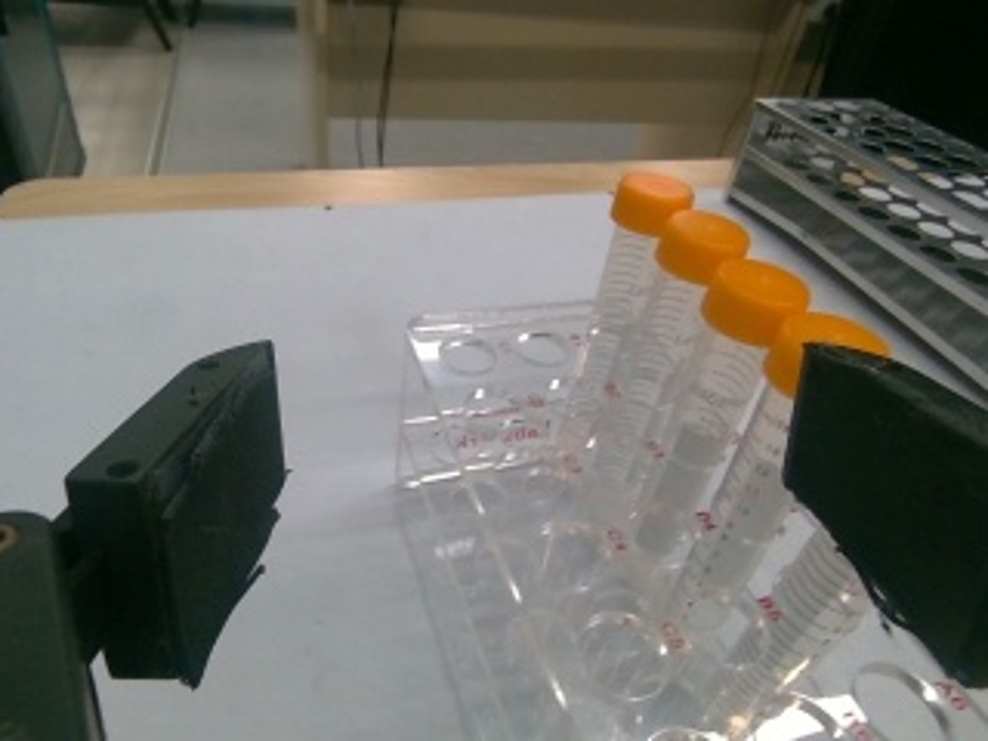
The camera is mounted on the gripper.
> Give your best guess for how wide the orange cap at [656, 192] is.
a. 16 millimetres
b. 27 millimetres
a.
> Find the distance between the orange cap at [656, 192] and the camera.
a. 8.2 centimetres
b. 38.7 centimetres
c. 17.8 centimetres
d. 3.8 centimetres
c.
